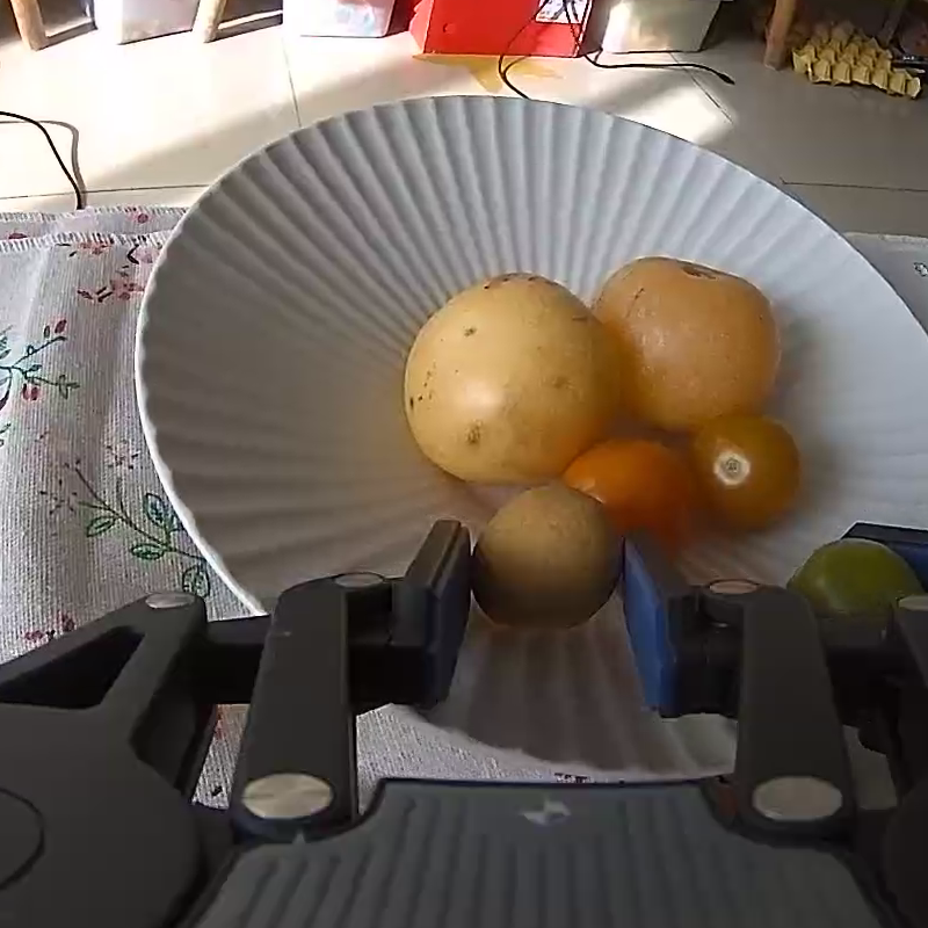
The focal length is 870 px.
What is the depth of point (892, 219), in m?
1.09
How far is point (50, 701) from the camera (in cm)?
7.3
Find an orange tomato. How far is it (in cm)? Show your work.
Pixel: (630, 483)
Edge pixels: (564, 475), (691, 495)
Apparent span = sqrt((691 - 564)^2 + (495 - 475)^2) = 129 px
Actual span: about 2.8 cm
Distance from the camera = focal length * actual span / apparent span = 870 * 2.8 / 129 = 18.9 cm
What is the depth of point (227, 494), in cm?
15.3
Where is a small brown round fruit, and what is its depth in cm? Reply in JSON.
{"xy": [549, 558], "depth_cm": 13.8}
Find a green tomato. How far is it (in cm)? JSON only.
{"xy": [850, 575], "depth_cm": 14.4}
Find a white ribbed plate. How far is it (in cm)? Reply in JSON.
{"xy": [294, 367], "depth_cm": 19.6}
